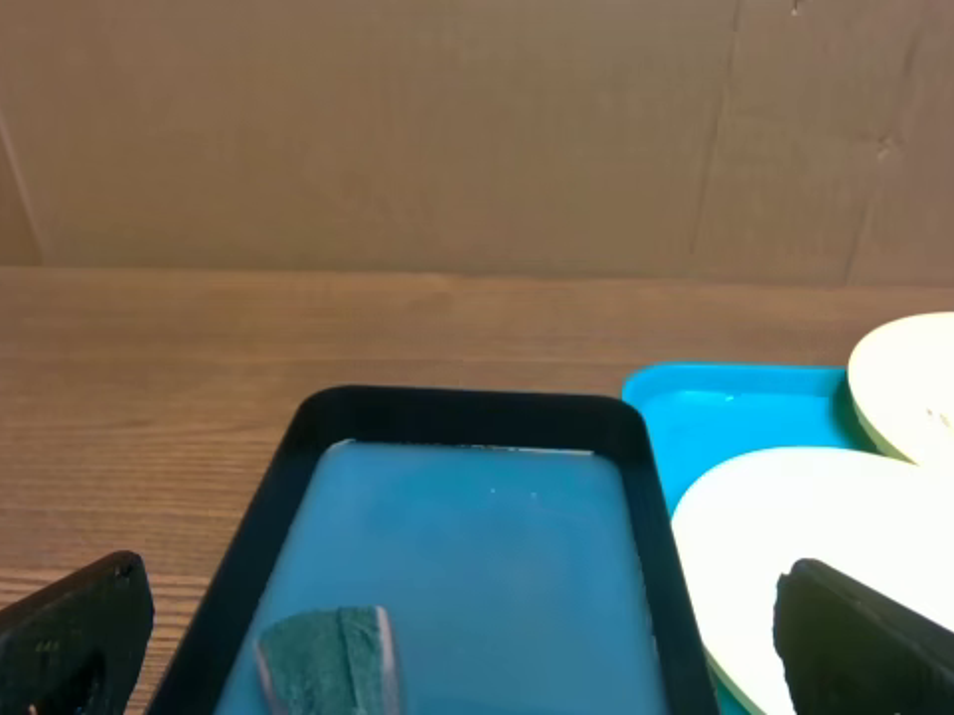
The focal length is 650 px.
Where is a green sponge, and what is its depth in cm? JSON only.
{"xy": [324, 652], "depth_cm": 23.6}
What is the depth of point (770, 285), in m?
0.59
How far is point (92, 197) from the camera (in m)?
0.62
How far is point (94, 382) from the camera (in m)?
0.45
